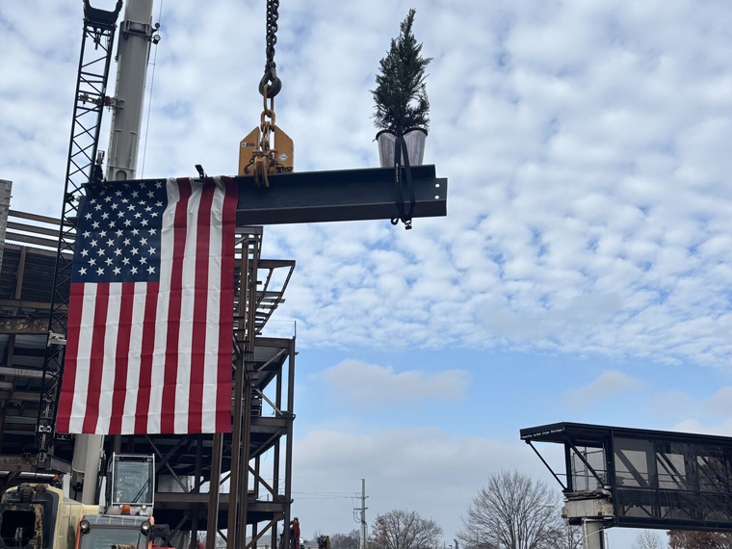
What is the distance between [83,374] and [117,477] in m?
7.21

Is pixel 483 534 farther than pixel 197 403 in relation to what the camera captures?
Yes

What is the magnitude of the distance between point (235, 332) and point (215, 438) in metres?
3.63

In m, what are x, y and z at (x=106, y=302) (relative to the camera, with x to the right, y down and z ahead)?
(-4.87, 0.53, 15.51)

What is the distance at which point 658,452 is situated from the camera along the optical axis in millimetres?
29070

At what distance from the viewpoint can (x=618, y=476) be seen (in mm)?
27851

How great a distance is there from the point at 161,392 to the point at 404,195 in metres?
5.60

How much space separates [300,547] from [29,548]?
19.5 meters

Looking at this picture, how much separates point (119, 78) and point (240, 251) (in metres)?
13.3

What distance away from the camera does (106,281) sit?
15660 millimetres

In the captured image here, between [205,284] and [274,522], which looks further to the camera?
[274,522]

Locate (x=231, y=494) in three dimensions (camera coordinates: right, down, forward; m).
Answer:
(-4.67, 7.63, 28.96)

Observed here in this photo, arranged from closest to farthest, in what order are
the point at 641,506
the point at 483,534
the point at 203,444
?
the point at 641,506, the point at 203,444, the point at 483,534

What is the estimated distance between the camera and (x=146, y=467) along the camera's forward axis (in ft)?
70.9

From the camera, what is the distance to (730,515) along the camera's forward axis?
29807 millimetres

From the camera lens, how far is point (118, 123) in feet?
67.6

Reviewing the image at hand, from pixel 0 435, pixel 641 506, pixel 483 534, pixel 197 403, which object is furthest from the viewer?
pixel 483 534

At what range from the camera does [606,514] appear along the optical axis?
1062 inches

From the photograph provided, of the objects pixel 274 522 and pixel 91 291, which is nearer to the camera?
pixel 91 291

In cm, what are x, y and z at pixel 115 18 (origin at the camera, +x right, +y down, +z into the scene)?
(-764, -778, 2518)

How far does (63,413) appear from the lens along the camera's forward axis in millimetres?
14782

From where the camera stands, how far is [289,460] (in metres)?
37.2

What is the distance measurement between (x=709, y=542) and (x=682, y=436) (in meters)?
27.1
